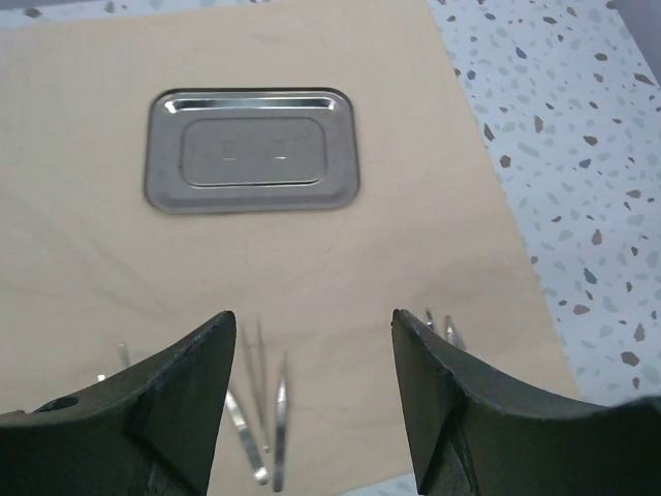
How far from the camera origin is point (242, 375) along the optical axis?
406mm

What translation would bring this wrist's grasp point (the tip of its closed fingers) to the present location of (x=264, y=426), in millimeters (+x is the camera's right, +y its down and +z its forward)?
(-63, 147, 246)

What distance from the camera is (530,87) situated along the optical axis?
1.808 feet

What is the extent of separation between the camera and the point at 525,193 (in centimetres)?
50.1

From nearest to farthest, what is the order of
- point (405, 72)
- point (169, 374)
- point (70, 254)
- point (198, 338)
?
point (169, 374) < point (198, 338) < point (70, 254) < point (405, 72)

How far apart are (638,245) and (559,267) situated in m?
0.115

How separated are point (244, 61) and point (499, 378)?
0.534 metres

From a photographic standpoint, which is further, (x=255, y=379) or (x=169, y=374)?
(x=255, y=379)

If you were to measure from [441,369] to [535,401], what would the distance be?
2.4 cm

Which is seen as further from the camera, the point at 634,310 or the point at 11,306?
the point at 634,310

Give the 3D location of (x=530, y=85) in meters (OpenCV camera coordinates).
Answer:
(0.268, -0.230, 0.552)

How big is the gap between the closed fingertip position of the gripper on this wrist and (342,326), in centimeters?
28.7

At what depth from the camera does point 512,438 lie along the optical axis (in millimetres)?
54

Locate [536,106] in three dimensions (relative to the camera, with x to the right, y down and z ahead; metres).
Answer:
(0.271, -0.196, 0.542)

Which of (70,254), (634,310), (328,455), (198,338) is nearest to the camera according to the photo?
(198,338)

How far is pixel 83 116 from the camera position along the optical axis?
47.5 centimetres

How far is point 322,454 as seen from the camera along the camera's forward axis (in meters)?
0.392

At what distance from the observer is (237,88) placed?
0.504 metres

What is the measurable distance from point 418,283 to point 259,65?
1.125 feet

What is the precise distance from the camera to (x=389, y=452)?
39.8 centimetres

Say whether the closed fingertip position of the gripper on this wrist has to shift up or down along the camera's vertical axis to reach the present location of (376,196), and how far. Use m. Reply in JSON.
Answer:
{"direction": "up", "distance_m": 0.089}

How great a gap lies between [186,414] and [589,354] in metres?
0.481

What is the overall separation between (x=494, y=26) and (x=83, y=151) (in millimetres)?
575

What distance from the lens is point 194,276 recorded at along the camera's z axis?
43.2 centimetres

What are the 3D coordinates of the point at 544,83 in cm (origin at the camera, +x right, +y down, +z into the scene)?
(29.0, -23.4, 55.6)

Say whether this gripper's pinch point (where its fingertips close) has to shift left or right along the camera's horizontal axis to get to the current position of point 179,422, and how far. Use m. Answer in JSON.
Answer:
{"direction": "left", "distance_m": 0.028}

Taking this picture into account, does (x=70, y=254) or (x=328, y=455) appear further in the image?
(x=70, y=254)
